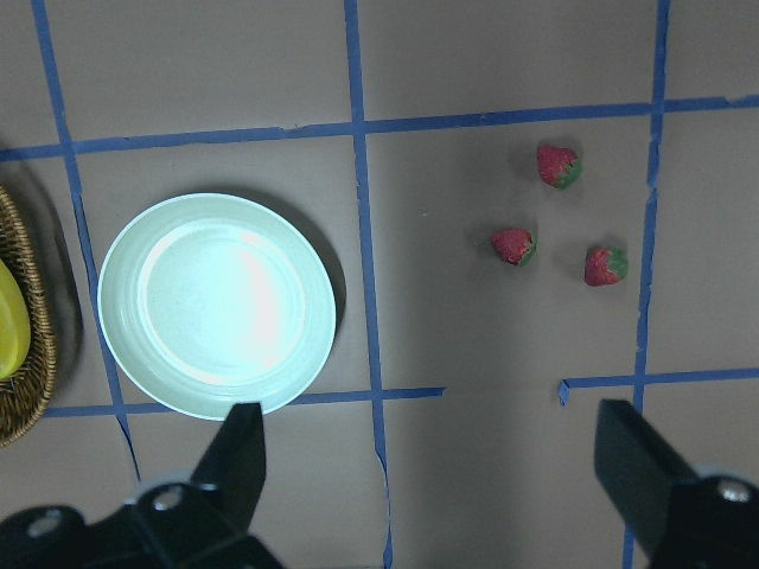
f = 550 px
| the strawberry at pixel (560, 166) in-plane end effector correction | 11 cm to the right / 7 cm up. |
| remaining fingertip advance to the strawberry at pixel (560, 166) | 29 cm. |
